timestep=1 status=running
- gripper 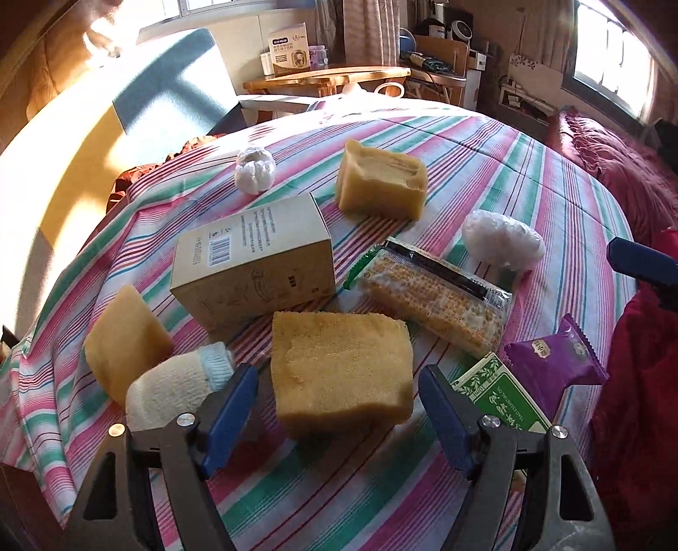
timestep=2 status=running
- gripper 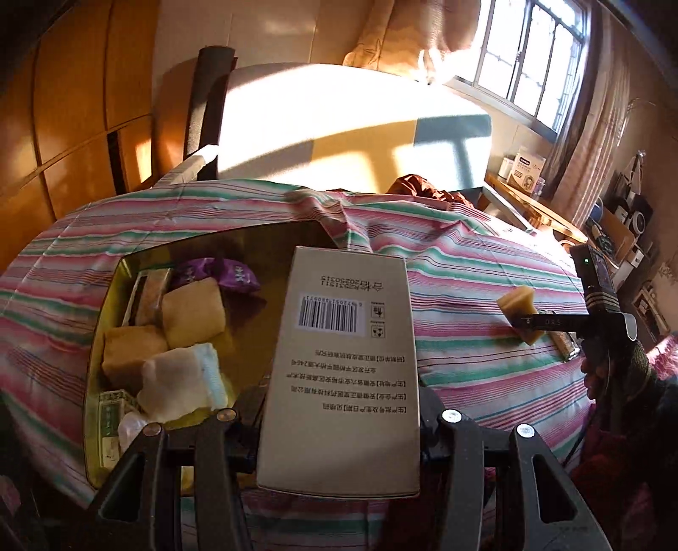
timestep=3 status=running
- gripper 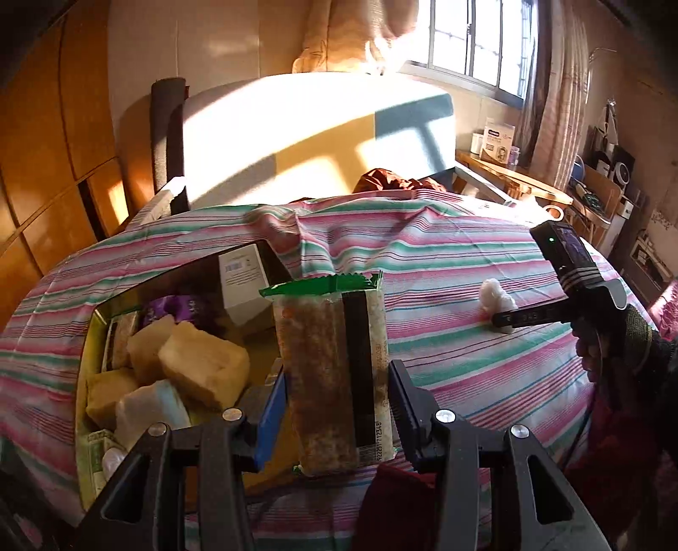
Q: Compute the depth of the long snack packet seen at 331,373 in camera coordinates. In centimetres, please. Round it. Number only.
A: 10
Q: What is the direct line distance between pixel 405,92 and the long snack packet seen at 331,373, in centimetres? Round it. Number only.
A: 113
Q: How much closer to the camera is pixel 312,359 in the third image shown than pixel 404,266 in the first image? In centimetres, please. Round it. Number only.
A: 6
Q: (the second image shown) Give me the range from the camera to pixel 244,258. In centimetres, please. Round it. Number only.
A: 34
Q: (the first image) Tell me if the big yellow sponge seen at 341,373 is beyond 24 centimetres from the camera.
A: No
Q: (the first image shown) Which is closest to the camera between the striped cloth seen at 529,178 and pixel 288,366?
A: pixel 288,366
